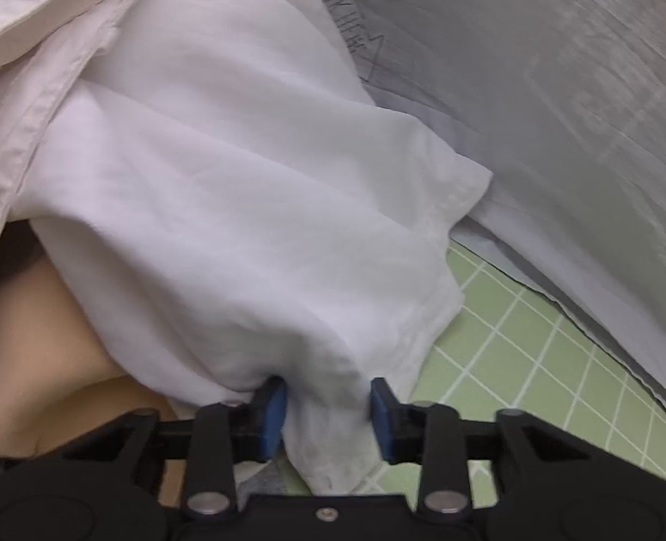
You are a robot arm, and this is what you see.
depth from camera for pixel (401, 142)
Measure in cm.
approx. 26.7 cm

Depth to the green grid mat at (513, 371), please. Measure in cm.
approx. 23.6 cm

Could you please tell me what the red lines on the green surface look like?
The lines are white, not red, and form a grid.

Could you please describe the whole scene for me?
A black gripper is at the bottom of the view, with its jaws on either side of a fold of crumpled white cloth. The cloth lies partly over a surface marked with a grid, with a grey plastic-looking sheet at the upper right. Something smooth and tan shows at the left.

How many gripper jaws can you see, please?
Two jaws.

